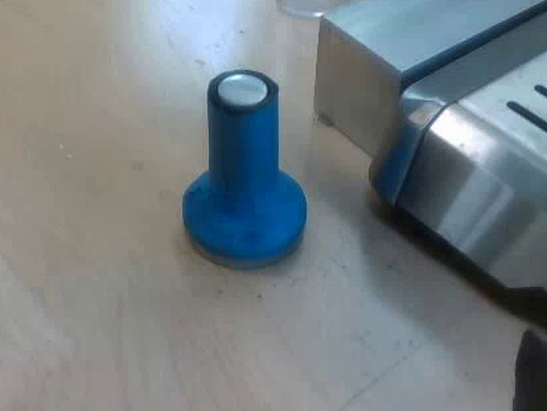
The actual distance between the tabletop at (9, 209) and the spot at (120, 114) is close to 7.6 cm.
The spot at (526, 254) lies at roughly 28.3 cm from the camera.
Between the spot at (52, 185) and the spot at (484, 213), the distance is 18.2 cm.
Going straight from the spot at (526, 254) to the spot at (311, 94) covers 15.5 cm.
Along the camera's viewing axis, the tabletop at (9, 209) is 34.1 cm out.
